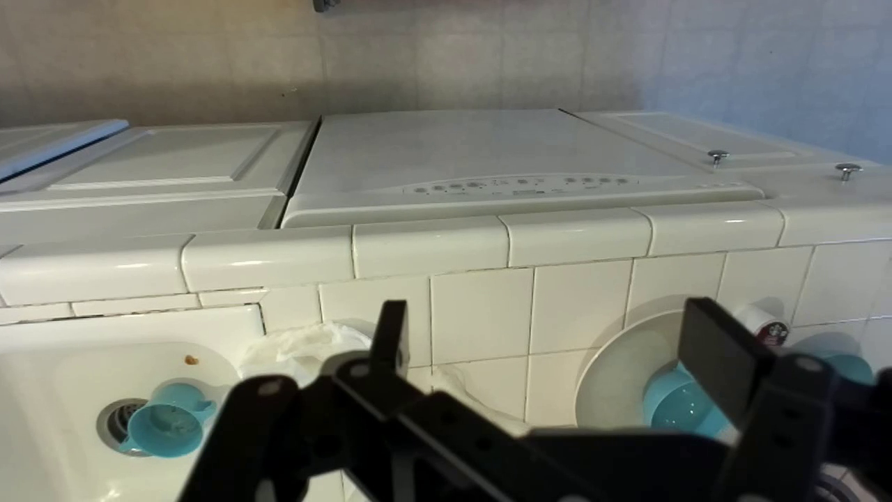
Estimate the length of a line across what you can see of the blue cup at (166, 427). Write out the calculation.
Physical span ~ 7.8 cm
Opposite edges: (154, 455), (187, 384)
Apparent span = sqrt((187 - 154)**2 + (455 - 384)**2) = 78 px
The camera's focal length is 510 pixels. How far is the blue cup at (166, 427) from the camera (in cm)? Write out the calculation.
Distance from the camera = focal length * physical span / apparent span = 510 * 7.8 / 78 = 51.0 cm
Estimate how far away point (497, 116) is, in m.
1.19
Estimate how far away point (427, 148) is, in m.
0.87
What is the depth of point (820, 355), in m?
0.62
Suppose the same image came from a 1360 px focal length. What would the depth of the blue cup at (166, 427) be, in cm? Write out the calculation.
Distance from the camera = focal length * physical span / apparent span = 1360 * 7.8 / 78 = 136.0 cm
